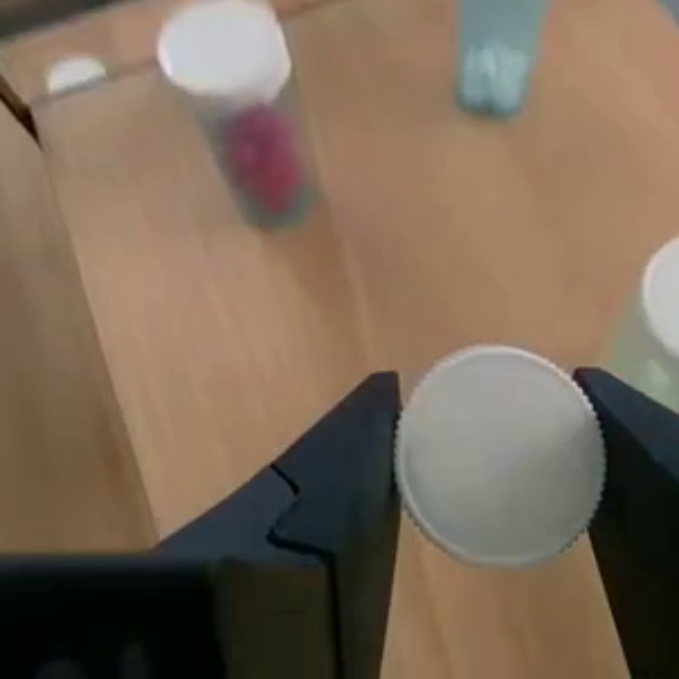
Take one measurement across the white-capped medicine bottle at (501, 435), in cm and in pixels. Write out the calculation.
Real size ≈ 2.6 cm
Edge pixels: (501, 347), (501, 567)
Size in the image = 567 - 347 = 220 px
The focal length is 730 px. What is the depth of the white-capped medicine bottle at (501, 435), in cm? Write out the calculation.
Distance from the camera = focal length × real size / size in the image = 730 × 2.6 / 220 = 8.6 cm
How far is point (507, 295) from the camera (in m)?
0.194
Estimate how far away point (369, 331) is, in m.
0.189
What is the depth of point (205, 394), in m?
0.182
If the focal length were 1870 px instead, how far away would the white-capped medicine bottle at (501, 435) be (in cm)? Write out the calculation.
Distance from the camera = focal length × real size / size in the image = 1870 × 2.6 / 220 = 22.1 cm
